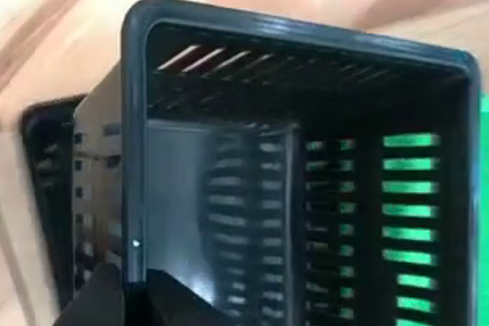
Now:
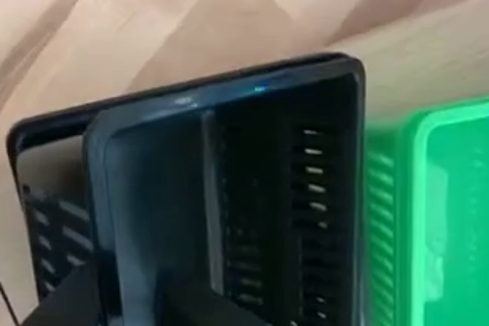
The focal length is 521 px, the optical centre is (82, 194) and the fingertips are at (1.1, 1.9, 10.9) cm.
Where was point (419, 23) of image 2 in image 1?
[434, 21]
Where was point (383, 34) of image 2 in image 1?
[401, 29]
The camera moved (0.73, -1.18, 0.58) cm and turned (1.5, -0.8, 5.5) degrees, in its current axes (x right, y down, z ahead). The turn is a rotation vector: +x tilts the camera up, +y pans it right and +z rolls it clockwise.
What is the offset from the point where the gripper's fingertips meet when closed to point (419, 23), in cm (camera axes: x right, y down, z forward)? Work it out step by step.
Same point in image 1: (434, 21)
Lens distortion: small
With the camera's turn undone = (434, 21) rotated by (-1.5, 0.8, -5.5) degrees = (424, 1)
Shift in y = 1 - 23 = -22 px
Pixels from centre = 1 - 194 = -193 px
Depth = (focal length * move down - pixels from centre * move ahead) / shift = (521 * (-1.18) - (-193) * 0.58) / (-22) = (-614.78 - (-111.94)) / (-22) = -502.84 / (-22) = 22.9 cm
Right of the camera ≈ 15.0 cm
Down from the camera ≈ -7.7 cm
Offset = (right, down, depth) - fingertips = (15.0, -7.7, 22.9) - (1.1, 1.9, 10.9) = (13.9, -9.6, 12.0) cm
Between the fingers? no
